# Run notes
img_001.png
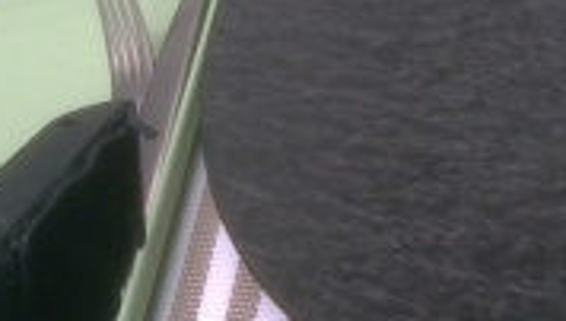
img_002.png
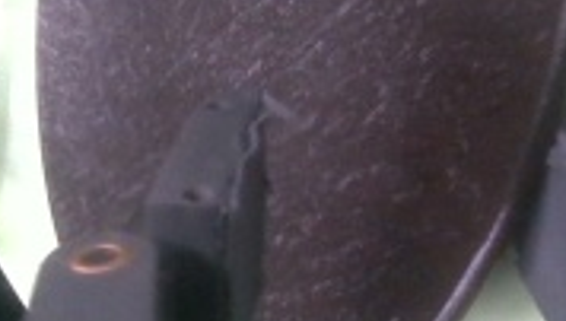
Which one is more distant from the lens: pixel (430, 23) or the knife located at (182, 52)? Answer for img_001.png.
knife located at (182, 52)
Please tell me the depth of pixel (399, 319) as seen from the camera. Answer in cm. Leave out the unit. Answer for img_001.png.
15.8
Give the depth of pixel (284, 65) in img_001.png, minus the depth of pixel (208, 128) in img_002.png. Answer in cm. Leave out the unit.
11.9
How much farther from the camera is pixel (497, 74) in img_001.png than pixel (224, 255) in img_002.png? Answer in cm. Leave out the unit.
10.0
